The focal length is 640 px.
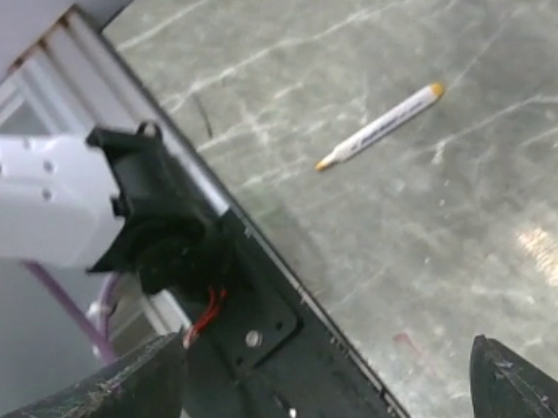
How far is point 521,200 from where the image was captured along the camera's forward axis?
43.9 centimetres

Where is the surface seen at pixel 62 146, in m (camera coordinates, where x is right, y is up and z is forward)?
(-0.118, 0.033, 0.370)

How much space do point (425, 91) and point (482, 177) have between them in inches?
3.08

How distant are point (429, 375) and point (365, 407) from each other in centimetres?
5.0

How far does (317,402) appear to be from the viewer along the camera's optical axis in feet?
1.474

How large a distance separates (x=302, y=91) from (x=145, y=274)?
0.675ft

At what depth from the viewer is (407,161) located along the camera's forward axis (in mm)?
481

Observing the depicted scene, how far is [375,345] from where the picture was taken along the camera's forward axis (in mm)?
448

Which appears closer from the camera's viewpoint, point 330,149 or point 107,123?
point 330,149

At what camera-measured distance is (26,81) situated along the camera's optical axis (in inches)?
25.72

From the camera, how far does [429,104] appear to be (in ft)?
1.589

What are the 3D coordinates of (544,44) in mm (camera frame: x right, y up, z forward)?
(196, 122, 467)

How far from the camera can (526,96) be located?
46.1 cm

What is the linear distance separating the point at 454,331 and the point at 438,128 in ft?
0.504

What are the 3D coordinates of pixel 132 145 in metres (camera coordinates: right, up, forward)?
(-0.089, 0.038, 0.407)

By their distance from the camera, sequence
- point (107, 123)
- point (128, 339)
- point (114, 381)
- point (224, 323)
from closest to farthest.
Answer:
point (114, 381)
point (224, 323)
point (128, 339)
point (107, 123)

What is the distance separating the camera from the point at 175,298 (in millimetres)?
511

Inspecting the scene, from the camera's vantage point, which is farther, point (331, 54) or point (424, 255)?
point (331, 54)

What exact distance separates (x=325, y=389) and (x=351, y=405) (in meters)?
0.023

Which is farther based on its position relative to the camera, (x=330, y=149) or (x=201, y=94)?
(x=201, y=94)

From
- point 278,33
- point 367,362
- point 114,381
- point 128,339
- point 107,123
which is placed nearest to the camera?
point 114,381

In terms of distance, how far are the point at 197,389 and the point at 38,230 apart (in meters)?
0.190

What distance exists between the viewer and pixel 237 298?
0.492 meters
